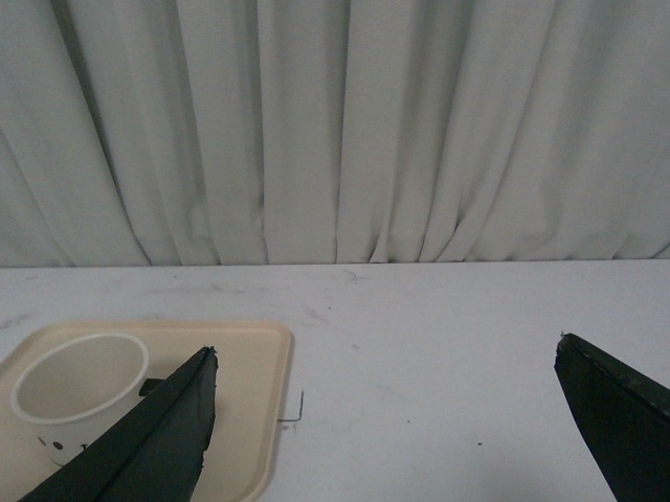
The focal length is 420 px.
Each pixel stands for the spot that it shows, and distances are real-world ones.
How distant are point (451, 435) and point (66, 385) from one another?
1.128 feet

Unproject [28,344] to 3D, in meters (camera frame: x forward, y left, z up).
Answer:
(0.488, 0.363, -0.105)

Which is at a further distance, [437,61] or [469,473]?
[437,61]

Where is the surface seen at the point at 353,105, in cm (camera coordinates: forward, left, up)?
(46.4, -2.0, 16.9)

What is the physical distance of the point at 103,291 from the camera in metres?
0.59

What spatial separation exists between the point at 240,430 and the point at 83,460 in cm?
34.2

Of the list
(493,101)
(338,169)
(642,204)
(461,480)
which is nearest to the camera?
(461,480)

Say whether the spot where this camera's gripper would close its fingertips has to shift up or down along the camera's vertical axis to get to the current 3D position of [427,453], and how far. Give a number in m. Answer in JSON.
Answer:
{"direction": "down", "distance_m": 0.152}

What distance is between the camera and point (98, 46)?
45.8cm

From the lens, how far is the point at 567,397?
9.4 centimetres

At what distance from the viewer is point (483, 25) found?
16.69 inches

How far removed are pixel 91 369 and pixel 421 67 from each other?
17.90 inches

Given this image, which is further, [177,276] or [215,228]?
[177,276]

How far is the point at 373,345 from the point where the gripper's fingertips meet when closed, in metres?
0.40

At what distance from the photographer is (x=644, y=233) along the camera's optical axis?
61.1cm

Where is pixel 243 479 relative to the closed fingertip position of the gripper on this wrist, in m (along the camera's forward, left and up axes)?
(0.242, 0.084, -0.163)

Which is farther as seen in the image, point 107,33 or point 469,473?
point 107,33

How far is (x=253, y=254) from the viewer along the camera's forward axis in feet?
2.03

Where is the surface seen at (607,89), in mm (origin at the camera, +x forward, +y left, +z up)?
(480, -317, 194)

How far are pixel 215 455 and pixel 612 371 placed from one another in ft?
1.17

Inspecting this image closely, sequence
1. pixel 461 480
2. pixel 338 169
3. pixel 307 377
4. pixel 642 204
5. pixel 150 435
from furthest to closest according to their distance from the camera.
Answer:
1. pixel 642 204
2. pixel 338 169
3. pixel 307 377
4. pixel 461 480
5. pixel 150 435

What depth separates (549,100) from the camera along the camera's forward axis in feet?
1.59

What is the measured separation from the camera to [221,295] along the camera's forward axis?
576 mm

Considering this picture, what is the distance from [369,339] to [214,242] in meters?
0.27

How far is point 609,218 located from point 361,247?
13.93 inches

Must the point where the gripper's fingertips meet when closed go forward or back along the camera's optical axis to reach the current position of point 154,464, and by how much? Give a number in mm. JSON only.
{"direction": "back", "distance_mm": 24}

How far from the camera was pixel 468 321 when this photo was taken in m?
0.52
